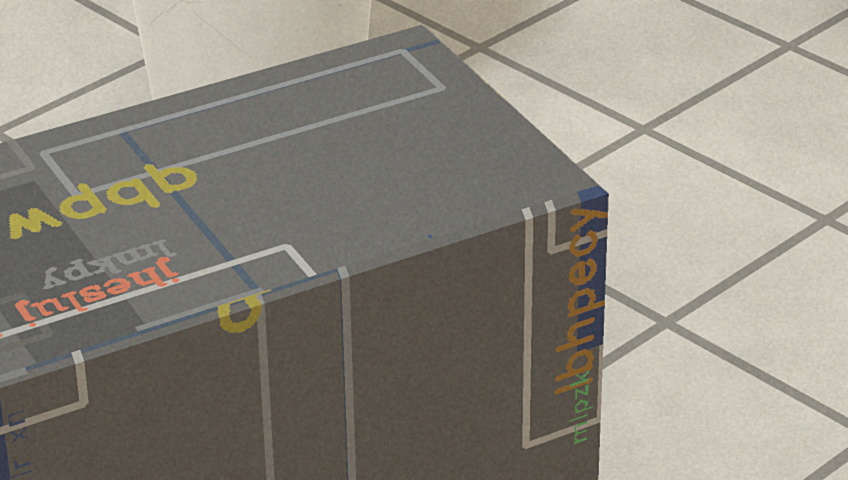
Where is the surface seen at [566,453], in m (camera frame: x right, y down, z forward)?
(0.015, 0.023, 0.277)

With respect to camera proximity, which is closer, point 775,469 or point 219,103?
point 219,103

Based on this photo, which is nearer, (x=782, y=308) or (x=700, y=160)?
(x=782, y=308)

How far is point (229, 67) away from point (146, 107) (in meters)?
0.295

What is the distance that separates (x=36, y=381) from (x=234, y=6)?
12.81 inches

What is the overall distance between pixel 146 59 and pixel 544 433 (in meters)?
0.327

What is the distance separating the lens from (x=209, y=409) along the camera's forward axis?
24.9 cm

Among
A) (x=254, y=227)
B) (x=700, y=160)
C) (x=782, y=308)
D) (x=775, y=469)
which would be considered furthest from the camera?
(x=700, y=160)

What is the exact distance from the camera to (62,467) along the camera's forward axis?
0.244 metres

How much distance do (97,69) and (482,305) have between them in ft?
1.208

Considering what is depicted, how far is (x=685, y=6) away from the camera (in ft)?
2.092

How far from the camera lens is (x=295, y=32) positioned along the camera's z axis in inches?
22.20

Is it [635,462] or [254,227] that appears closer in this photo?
[254,227]

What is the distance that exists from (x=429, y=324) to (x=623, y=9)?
38.7 centimetres

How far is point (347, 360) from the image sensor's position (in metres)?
0.255

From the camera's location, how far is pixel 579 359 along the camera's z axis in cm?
27.1

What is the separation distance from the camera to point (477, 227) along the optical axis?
0.255 metres

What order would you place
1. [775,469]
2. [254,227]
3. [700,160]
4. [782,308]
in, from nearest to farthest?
[254,227]
[775,469]
[782,308]
[700,160]

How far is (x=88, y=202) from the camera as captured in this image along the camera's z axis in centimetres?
25.9

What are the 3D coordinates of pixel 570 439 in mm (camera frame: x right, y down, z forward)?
(16, 21, 277)

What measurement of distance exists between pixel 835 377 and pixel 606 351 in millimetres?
46

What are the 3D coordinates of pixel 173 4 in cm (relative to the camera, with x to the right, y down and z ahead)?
(-5.4, -5.1, 56.2)

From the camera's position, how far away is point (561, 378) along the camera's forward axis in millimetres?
271
